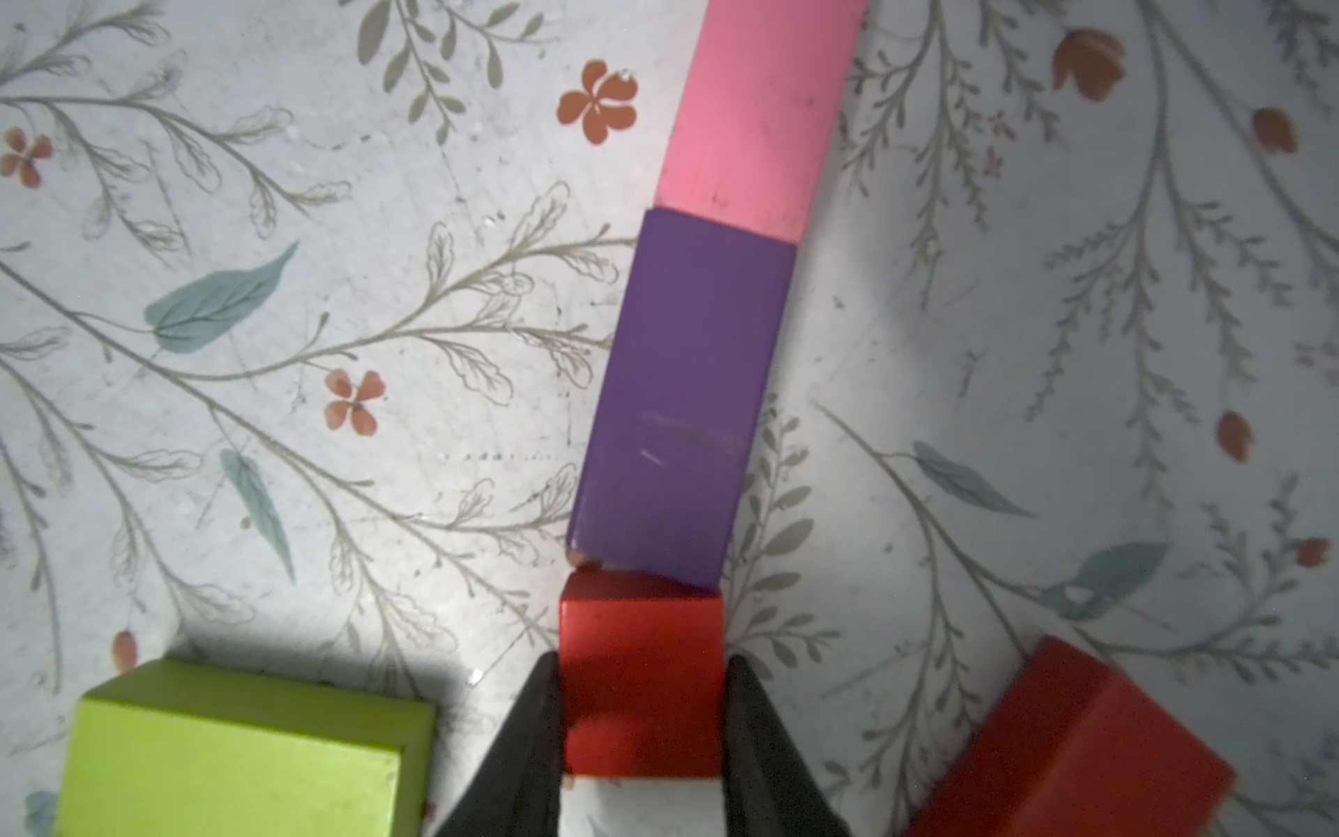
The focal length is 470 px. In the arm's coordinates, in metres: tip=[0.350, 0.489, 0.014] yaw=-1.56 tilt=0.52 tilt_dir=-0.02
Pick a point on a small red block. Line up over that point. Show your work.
Small red block: pixel (640, 651)
Spot straight below the gripper: (651, 677)
Gap right in the picture ≈ -0.002 m
Gap up in the picture ≈ 0.009 m
Picture right, in the arm's axes = (cos(yaw), sin(yaw)) = (cos(-1.56), sin(-1.56)) = (0.011, -1.000)
Picture up, in the arm's axes = (-sin(yaw), cos(yaw)) = (1.000, 0.011)
Move = gap right · picture right + gap up · picture up = -0.002 · (0.011, -1.000) + 0.009 · (1.000, 0.011) = (0.009, 0.002) m
Goal = tip + move = (0.350, 0.489) + (0.009, 0.002) = (0.359, 0.491) m
Length of the move = √(0.009² + 0.002²) = 0.009 m
Lined up before moving (within 0.02 m)? 0.009 < 0.02, so yes
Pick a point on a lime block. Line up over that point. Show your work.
Lime block: pixel (232, 762)
Spot straight below the gripper: (651, 677)
Gap right in the picture ≈ -0.074 m
Gap up in the picture ≈ -0.009 m
Picture right, in the arm's axes = (cos(yaw), sin(yaw)) = (cos(-1.56), sin(-1.56)) = (0.011, -1.000)
Picture up, in the arm's axes = (-sin(yaw), cos(yaw)) = (1.000, 0.011)
Move = gap right · picture right + gap up · picture up = -0.074 · (0.011, -1.000) + (-0.009) · (1.000, 0.011) = (-0.010, 0.074) m
Goal = tip + move = (0.350, 0.489) + (-0.010, 0.074) = (0.340, 0.563) m
Length of the move = √((-0.010)² + 0.074²) = 0.075 m
Lined up before moving (within 0.02 m)? 0.075 ≥ 0.02, so no
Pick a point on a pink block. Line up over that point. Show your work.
Pink block: pixel (761, 109)
Spot straight below the gripper: (651, 677)
Gap right in the picture ≈ 0.018 m
Gap up in the picture ≈ 0.100 m
Picture right, in the arm's axes = (cos(yaw), sin(yaw)) = (cos(-1.56), sin(-1.56)) = (0.011, -1.000)
Picture up, in the arm's axes = (-sin(yaw), cos(yaw)) = (1.000, 0.011)
Move = gap right · picture right + gap up · picture up = 0.018 · (0.011, -1.000) + 0.100 · (1.000, 0.011) = (0.100, -0.017) m
Goal = tip + move = (0.350, 0.489) + (0.100, -0.017) = (0.450, 0.472) m
Length of the move = √(0.100² + (-0.017)²) = 0.101 m
Lined up before moving (within 0.02 m)? 0.101 ≥ 0.02, so no
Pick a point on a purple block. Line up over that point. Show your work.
Purple block: pixel (674, 398)
Spot straight below the gripper: (651, 677)
Gap right in the picture ≈ 0.004 m
Gap up in the picture ≈ 0.051 m
Picture right, in the arm's axes = (cos(yaw), sin(yaw)) = (cos(-1.56), sin(-1.56)) = (0.011, -1.000)
Picture up, in the arm's axes = (-sin(yaw), cos(yaw)) = (1.000, 0.011)
Move = gap right · picture right + gap up · picture up = 0.004 · (0.011, -1.000) + 0.051 · (1.000, 0.011) = (0.051, -0.003) m
Goal = tip + move = (0.350, 0.489) + (0.051, -0.003) = (0.401, 0.486) m
Length of the move = √(0.051² + (-0.003)²) = 0.051 m
Lined up before moving (within 0.02 m)? 0.051 ≥ 0.02, so no
